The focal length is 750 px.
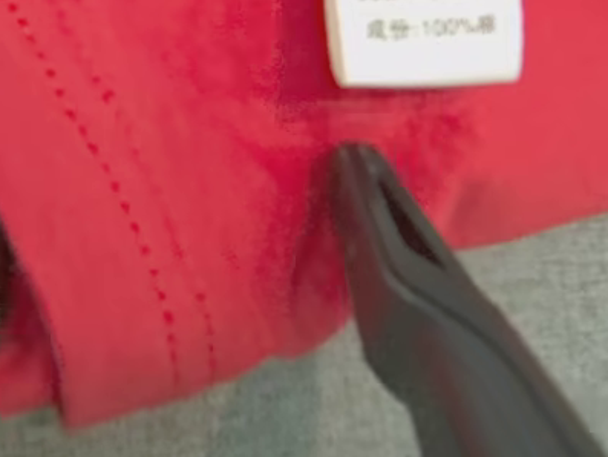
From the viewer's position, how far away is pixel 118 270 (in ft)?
0.270

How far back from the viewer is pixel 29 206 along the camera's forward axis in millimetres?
77

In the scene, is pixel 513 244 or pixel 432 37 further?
pixel 513 244

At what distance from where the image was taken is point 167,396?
0.299 feet

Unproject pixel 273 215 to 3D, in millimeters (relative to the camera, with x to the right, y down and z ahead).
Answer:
(-4, -2, 101)

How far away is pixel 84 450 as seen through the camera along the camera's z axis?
0.310 ft

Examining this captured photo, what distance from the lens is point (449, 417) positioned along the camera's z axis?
0.250ft

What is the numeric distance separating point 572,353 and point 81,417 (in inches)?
3.42

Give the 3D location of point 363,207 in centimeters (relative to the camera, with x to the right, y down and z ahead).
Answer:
(0.7, -0.3, 9.3)

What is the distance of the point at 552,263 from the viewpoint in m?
0.137

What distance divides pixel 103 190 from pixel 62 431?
0.032 m

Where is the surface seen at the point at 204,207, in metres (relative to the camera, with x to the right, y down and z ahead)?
(-0.012, -0.003, 0.092)

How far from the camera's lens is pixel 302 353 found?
0.353 feet

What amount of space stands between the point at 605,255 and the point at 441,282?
6.9 centimetres

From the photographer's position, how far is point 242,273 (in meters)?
0.095

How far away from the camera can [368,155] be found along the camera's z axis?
0.100m

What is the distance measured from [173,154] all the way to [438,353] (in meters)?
0.037

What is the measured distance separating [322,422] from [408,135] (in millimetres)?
43

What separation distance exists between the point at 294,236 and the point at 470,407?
0.036 meters
